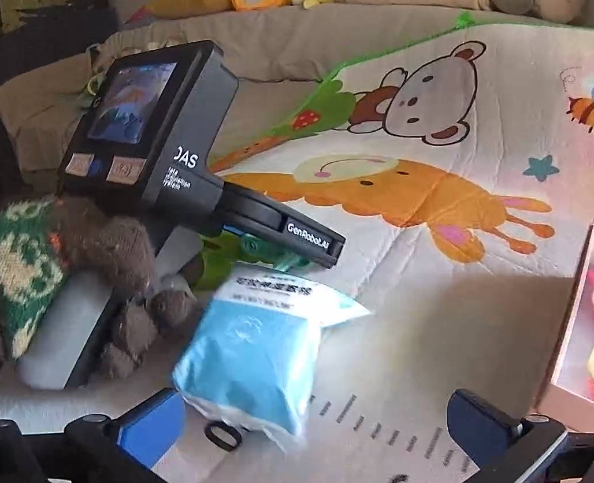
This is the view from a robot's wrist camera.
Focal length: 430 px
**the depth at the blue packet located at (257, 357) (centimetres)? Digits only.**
20.5

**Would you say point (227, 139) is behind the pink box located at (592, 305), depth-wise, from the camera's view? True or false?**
true

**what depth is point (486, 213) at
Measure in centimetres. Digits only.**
40.5

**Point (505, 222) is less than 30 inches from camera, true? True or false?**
true

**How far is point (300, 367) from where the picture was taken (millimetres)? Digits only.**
206

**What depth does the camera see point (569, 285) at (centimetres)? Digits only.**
29.5

